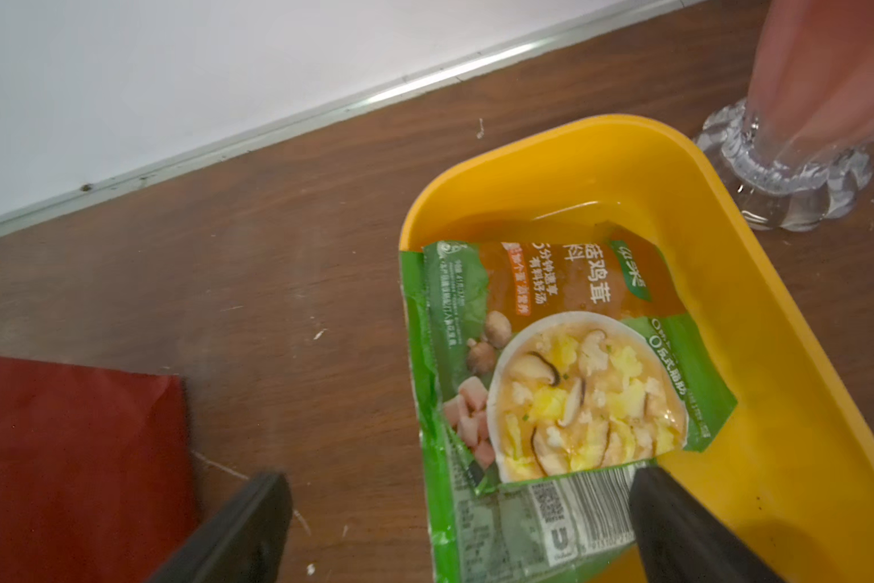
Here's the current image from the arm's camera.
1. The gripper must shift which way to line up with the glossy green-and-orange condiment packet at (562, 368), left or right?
Right!
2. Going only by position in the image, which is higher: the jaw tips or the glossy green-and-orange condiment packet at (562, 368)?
The glossy green-and-orange condiment packet at (562, 368) is higher in the image.
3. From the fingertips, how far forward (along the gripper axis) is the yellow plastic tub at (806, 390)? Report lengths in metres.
Still 0.057 metres.
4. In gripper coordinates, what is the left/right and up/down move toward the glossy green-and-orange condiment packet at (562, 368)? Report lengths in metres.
Go 0.056 metres right and 0.034 metres down.
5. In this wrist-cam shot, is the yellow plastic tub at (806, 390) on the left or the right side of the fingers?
Right, judging by the image.
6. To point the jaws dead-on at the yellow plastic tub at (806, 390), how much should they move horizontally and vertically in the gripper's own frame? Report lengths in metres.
Move the gripper 0.150 metres right and 0.027 metres down.
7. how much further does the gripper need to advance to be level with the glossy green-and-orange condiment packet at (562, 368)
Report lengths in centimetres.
That'd be 7.7 centimetres.
